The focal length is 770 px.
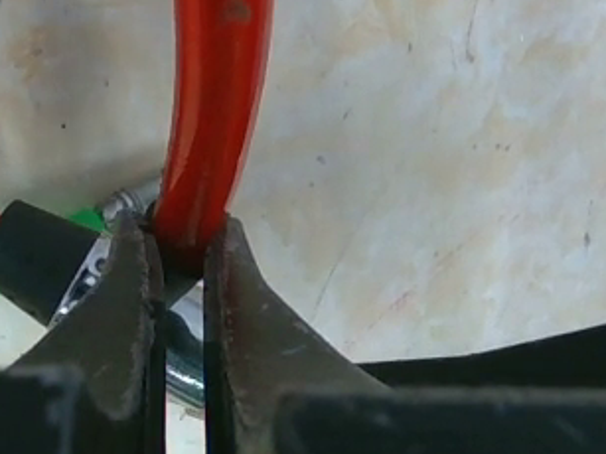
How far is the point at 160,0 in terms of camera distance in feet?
0.678

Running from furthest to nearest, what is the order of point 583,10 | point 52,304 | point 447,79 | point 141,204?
point 583,10, point 447,79, point 141,204, point 52,304

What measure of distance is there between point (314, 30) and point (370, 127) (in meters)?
0.042

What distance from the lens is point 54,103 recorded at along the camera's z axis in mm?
197

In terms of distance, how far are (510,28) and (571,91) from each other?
49 mm

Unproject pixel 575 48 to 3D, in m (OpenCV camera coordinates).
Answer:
(0.108, -0.072, 0.321)

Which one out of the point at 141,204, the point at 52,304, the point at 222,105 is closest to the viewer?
the point at 222,105

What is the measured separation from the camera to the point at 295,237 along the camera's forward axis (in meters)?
0.261

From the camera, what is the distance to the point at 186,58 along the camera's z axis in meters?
0.108

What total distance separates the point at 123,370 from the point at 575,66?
28.7cm

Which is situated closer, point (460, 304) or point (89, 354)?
point (89, 354)

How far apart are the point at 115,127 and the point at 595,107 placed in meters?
0.218

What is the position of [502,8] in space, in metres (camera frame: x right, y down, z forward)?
(0.073, -0.081, 0.289)

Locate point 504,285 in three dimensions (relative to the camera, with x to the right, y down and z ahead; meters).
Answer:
(0.081, 0.023, 0.337)

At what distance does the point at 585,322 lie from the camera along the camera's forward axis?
1.253 feet

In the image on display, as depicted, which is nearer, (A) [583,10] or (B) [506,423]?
(B) [506,423]

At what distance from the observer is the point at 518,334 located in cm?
35.3

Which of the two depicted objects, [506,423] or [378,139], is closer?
[506,423]

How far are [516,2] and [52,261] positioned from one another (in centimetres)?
21.3

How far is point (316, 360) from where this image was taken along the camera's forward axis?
86 mm

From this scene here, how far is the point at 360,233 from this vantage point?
279 mm

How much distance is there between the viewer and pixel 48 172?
202mm

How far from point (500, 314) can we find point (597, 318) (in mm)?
71
